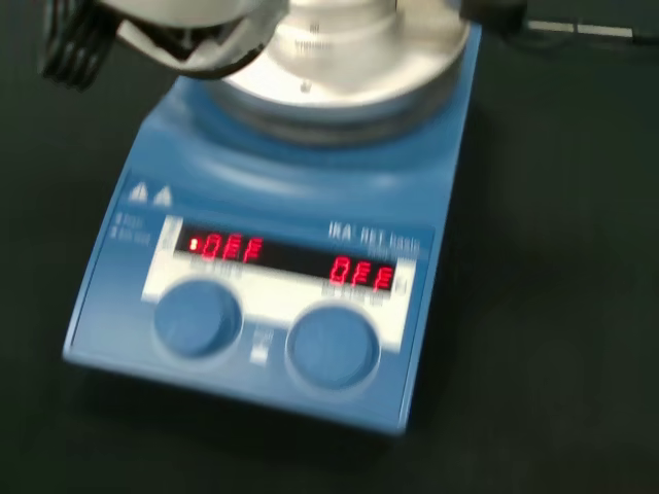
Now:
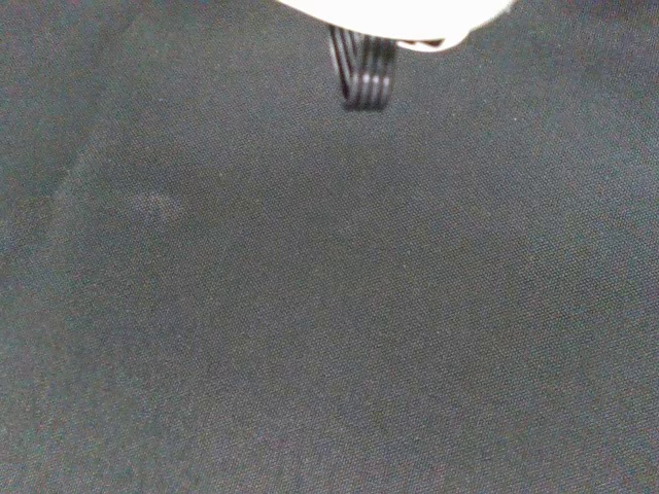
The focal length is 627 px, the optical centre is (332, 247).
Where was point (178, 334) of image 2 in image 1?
out of view
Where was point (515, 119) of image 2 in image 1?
out of view
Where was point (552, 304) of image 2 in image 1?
out of view
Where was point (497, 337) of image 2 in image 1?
out of view
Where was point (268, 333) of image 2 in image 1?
out of view
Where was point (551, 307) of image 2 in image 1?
out of view
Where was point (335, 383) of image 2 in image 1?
out of view
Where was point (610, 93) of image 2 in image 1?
out of view
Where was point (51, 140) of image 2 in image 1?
out of view
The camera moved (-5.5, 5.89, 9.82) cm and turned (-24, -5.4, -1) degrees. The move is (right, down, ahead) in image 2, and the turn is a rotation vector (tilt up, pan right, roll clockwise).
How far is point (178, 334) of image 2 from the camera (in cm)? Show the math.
Match in image 1: out of view, so can't triangulate
Depth ≈ 18.4 cm
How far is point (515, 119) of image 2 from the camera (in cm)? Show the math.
Match in image 1: out of view, so can't triangulate
Depth ≈ 19.0 cm
